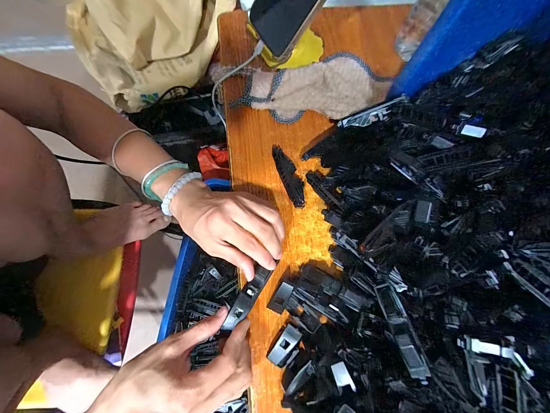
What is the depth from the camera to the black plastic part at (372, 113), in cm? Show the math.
Opposite edges: (336, 126), (407, 98)
Real size across the view ≈ 9.3 cm
Apparent size = sqrt((407 - 336)^2 + (126 - 98)^2) = 76 px
Focal length ≈ 230 px
Distance = focal length * real size / apparent size = 230 * 9.3 / 76 = 28.1 cm
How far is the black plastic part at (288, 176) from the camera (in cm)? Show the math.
Opposite edges: (274, 145), (302, 207)
Real size across the view ≈ 8.5 cm
Apparent size = sqrt((302 - 274)^2 + (207 - 145)^2) = 68 px
Distance = focal length * real size / apparent size = 230 * 8.5 / 68 = 28.8 cm
